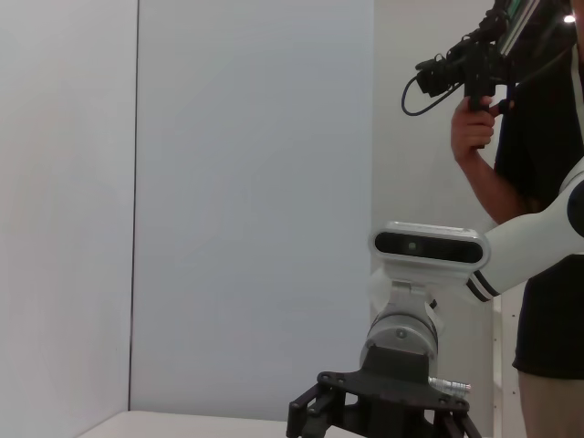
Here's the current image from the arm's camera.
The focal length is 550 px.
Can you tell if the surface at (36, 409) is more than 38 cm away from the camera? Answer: yes
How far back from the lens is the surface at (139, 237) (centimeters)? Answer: Depth: 89.5 cm.
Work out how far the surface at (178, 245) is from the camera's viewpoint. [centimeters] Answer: It's 89.1 cm away.
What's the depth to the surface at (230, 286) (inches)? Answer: 34.6 in, roughly.
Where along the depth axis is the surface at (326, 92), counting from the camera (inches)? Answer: I'd estimate 34.5 in.
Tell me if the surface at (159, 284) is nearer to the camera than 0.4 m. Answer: no
